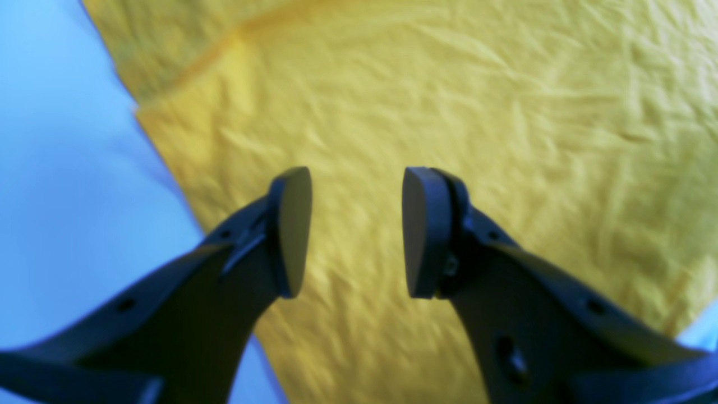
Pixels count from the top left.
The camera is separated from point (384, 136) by 20.7 cm.
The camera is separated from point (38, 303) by 19.6 cm.
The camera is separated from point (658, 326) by 19.3 cm.
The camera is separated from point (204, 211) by 20.1 cm.
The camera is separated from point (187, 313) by 6.1 cm.
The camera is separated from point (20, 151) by 20.8 cm.
